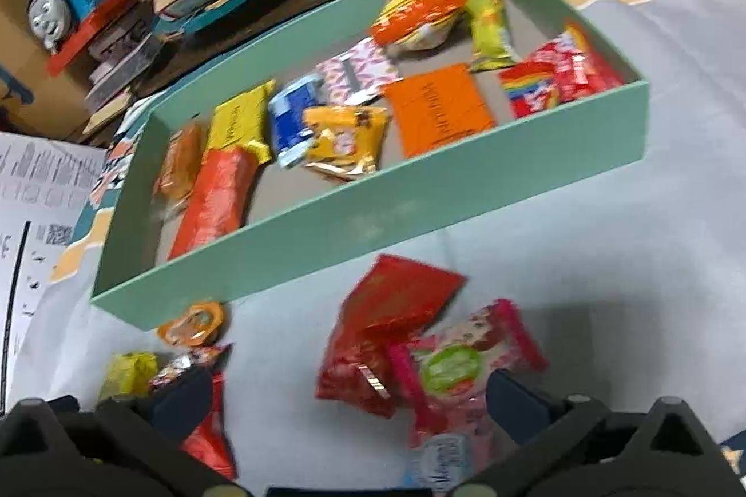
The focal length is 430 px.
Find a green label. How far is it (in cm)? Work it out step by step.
Position in the image: (453, 365)
Edges: (421, 381), (479, 354)
Apparent span = sqrt((479 - 421)^2 + (381 - 354)^2) = 64 px
True span ≈ 2.9 cm
Depth = focal length * true span / apparent span = 430 * 2.9 / 64 = 19.5 cm
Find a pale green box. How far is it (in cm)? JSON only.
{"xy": [524, 158], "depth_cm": 19.6}
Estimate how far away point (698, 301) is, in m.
0.151
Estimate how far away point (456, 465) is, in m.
0.161
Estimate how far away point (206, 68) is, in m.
0.535
